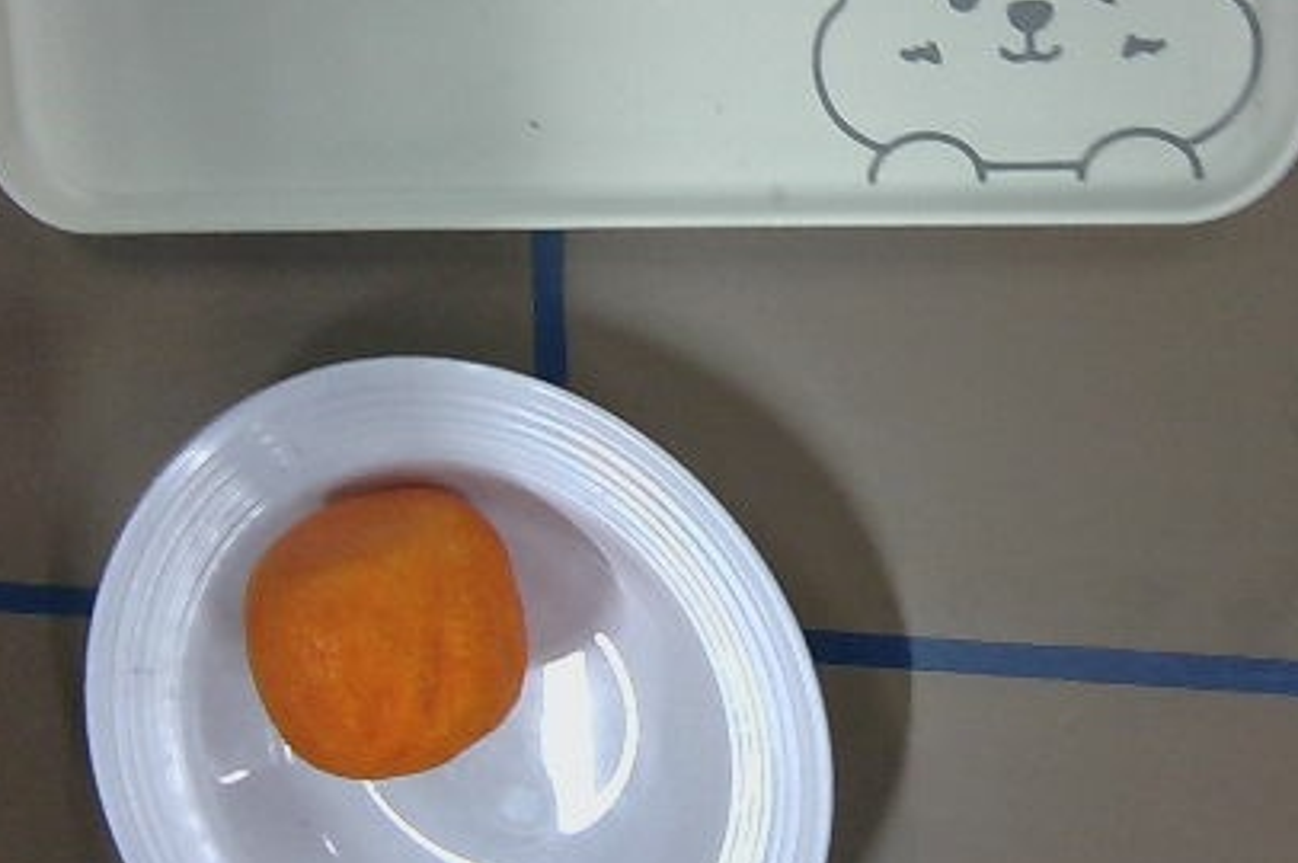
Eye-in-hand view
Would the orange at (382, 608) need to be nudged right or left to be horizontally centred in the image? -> right
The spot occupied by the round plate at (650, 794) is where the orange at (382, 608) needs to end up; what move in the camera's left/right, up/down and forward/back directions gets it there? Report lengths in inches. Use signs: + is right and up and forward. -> [2.4, -2.5, 2.2]
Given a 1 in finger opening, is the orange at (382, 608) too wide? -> Yes.
